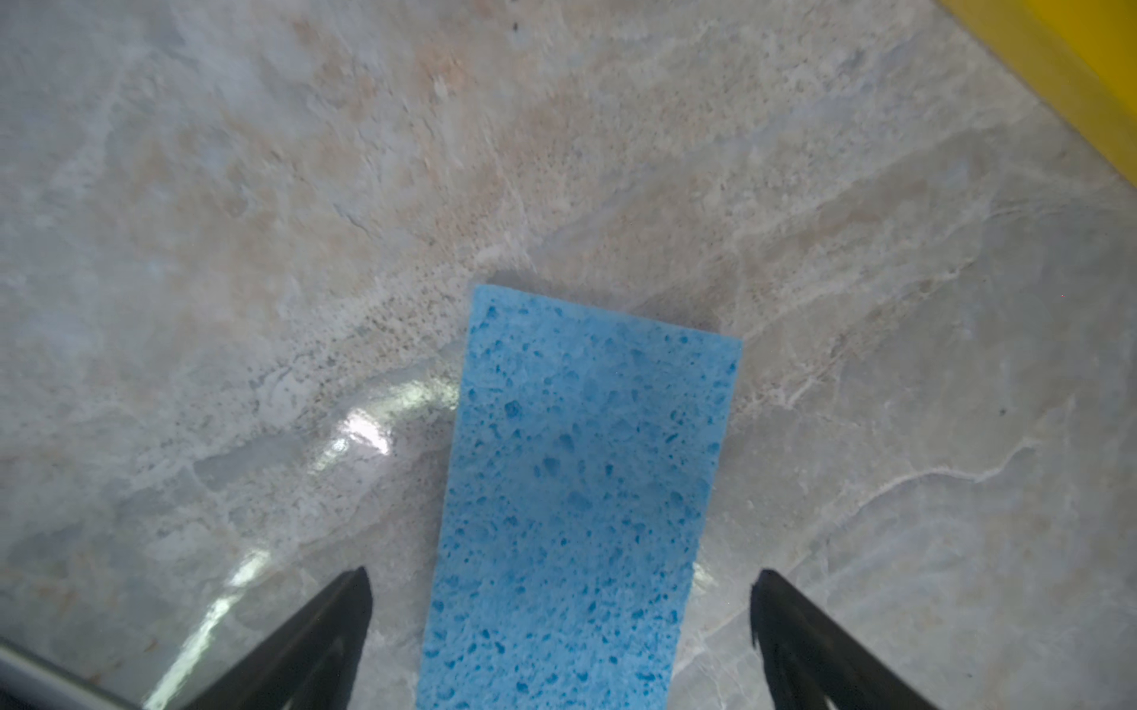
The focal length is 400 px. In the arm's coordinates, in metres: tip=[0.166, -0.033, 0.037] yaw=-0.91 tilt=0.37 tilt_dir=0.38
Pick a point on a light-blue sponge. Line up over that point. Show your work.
Light-blue sponge: at (585, 491)
Where the gripper would land: (549, 554)
Offset right in the image ≈ 0.009 m
Offset up in the image ≈ 0.017 m
Image right, in the arm's axes = (cos(yaw), sin(yaw)) = (cos(-0.91), sin(-0.91)) = (0.614, -0.790)
Image up, in the arm's axes = (-sin(yaw), cos(yaw)) = (0.790, 0.614)
Move = offset right · image right + offset up · image up = 0.009 · (0.614, -0.790) + 0.017 · (0.790, 0.614) = (0.019, 0.003) m
Target = tip + move = (0.166, -0.033) + (0.019, 0.003) = (0.185, -0.030) m
Length of the move = √(0.019² + 0.003²) = 0.019 m
Already lined up (within 0.02 m)? 0.019 < 0.02, so yes
